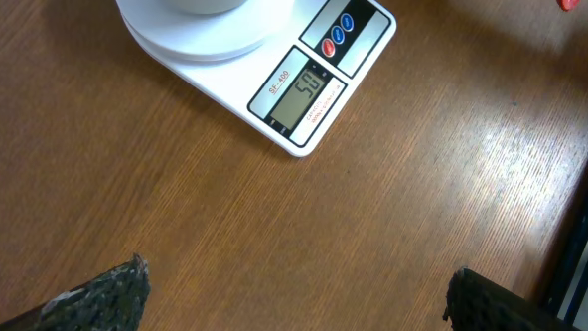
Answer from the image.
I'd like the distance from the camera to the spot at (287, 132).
about 25.8 cm

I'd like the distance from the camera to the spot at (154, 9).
about 24.8 cm

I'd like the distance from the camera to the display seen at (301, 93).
about 26.3 cm

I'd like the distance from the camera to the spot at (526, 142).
about 28.4 cm

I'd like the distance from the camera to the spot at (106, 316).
about 7.8 cm

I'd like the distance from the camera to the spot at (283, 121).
about 25.9 cm

